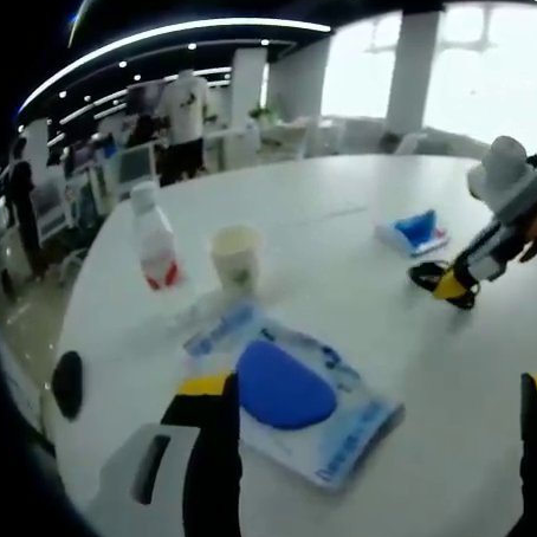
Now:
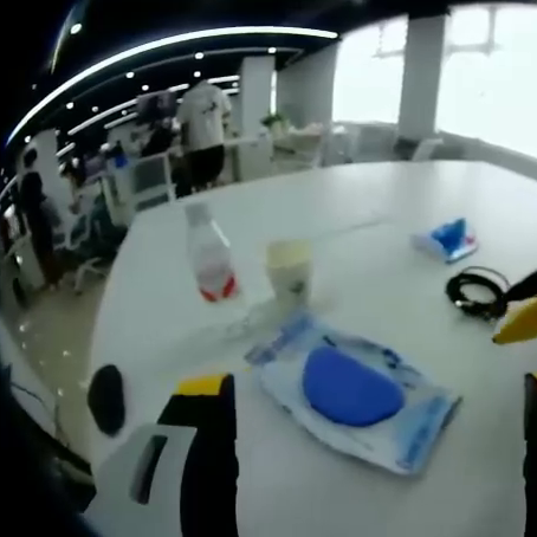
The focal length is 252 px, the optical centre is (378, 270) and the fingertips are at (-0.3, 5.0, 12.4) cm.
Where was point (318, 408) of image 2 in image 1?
[246, 406]
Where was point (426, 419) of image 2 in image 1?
[358, 427]
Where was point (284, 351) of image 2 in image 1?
[221, 343]
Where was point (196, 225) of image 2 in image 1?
[143, 212]
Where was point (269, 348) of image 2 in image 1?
[207, 339]
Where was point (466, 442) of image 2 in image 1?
[404, 457]
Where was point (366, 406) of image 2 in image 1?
[295, 407]
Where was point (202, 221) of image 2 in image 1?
[147, 208]
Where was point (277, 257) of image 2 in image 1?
[222, 245]
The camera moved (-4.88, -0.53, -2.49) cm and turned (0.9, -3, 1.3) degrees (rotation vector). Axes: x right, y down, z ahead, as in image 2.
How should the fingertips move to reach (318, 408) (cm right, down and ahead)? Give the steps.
Match in image 1: (246, 406)
Lens distortion: too large to triangulate
Depth ~ 20.3 cm
Right of the camera ~ -5.6 cm
Down from the camera ~ 12.8 cm
Offset = (right, down, depth) - fingertips = (-5.6, 12.8, 20.3) - (-0.3, 5.0, 12.4) = (-5.3, 7.8, 7.9) cm
If I closed now, would that point be between the fingertips? no
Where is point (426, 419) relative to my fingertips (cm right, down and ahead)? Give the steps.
Match in image 1: (358, 427)
Lens distortion: too large to triangulate
Depth ~ 20.0 cm
Right of the camera ~ 4.4 cm
Down from the camera ~ 13.8 cm
Offset = (right, down, depth) - fingertips = (4.4, 13.8, 20.0) - (-0.3, 5.0, 12.4) = (4.7, 8.8, 7.6) cm
If I closed now, would that point be between the fingertips? no
